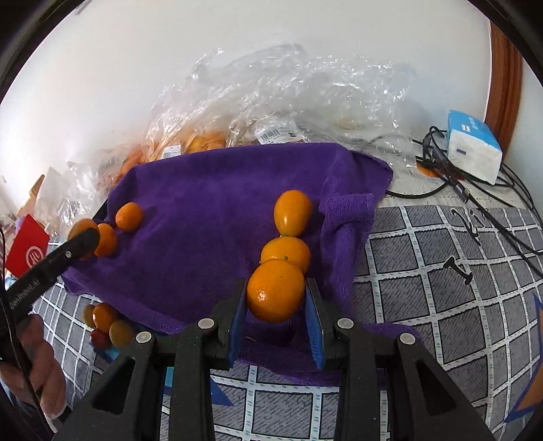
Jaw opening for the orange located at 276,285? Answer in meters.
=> About 0.030 m across.
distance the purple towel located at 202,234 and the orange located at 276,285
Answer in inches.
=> The distance is about 4.7 in.
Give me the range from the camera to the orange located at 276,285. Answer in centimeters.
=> I'd say 10.4 cm.
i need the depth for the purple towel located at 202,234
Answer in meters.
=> Its depth is about 0.197 m.
